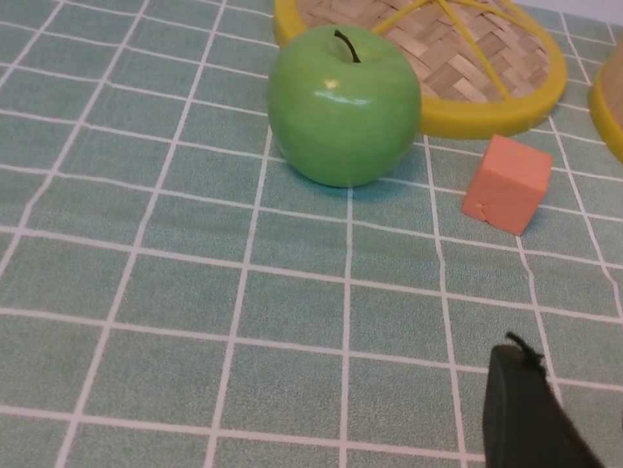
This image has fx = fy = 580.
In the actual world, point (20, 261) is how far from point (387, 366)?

0.157 m

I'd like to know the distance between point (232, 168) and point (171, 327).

0.104 m

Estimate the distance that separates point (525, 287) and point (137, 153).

0.211 m

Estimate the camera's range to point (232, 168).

0.315 m

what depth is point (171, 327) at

0.242 m

